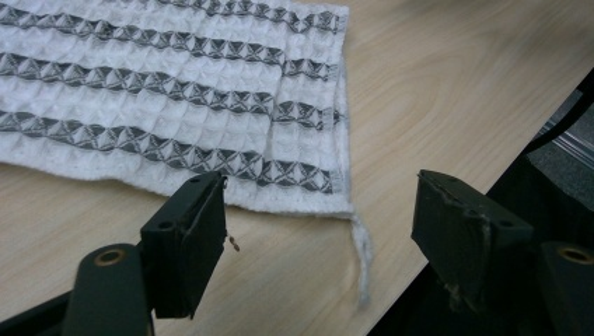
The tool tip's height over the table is 23 millimetres.
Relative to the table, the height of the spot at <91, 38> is 0 millimetres.
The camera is 124 millimetres above the table.
